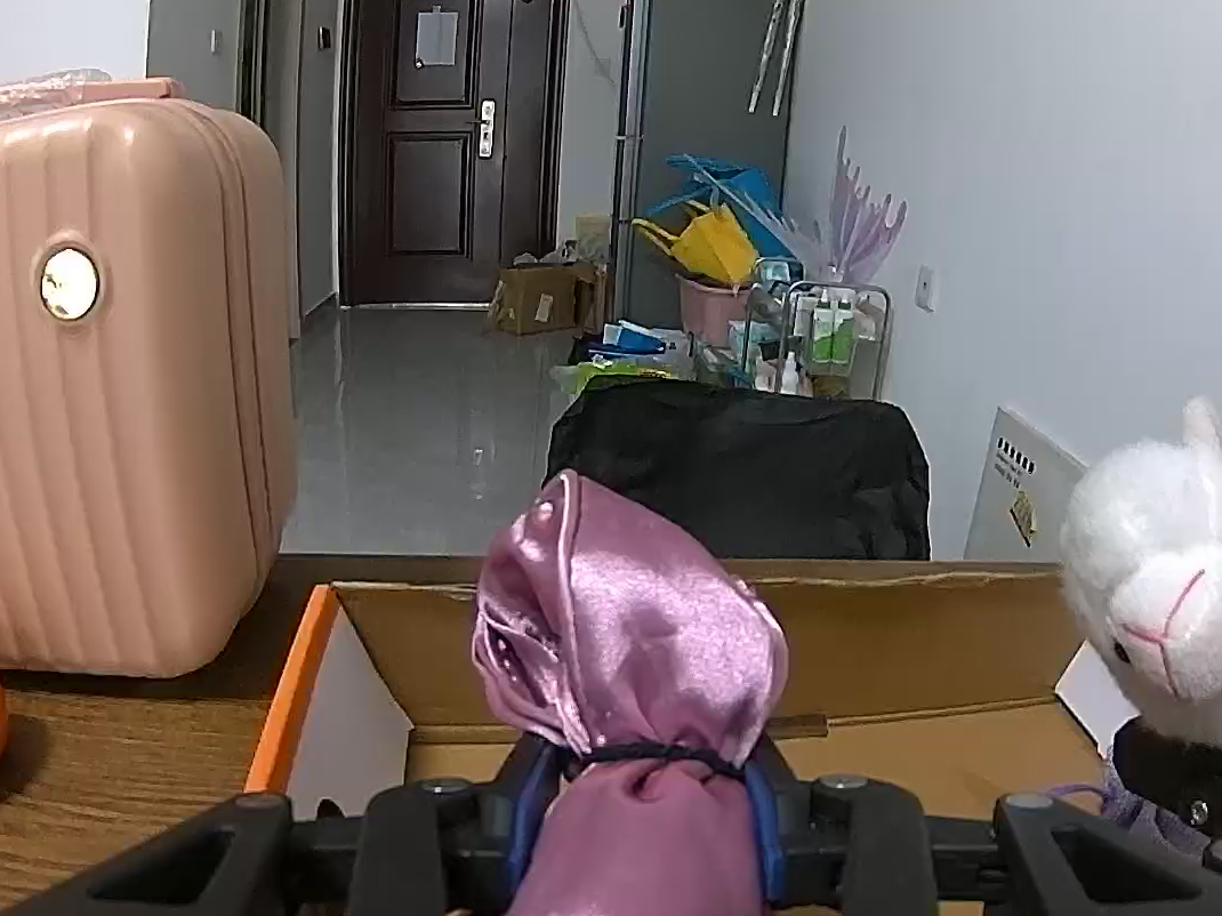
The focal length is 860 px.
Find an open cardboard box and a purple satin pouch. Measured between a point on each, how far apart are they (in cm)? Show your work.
Open cardboard box: at (929, 655), depth ≈ 33.3 cm
Purple satin pouch: at (626, 677), depth ≈ 13.1 cm
Offset across the image ≈ 12.1 cm
Depth offset = 33.3 - 13.1 = 20.2 cm
Straight-line distance = sqrt(offset across the image^2 + depth offset^2) = sqrt(12.1^2 + 20.2^2) = 23.5 cm
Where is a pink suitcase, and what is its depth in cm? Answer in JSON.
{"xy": [3, 392], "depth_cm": 24.6}
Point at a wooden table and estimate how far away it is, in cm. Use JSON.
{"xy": [83, 803], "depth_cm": 25.9}
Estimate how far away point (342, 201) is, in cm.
413.0
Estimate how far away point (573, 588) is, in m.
0.14
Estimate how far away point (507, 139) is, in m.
4.11
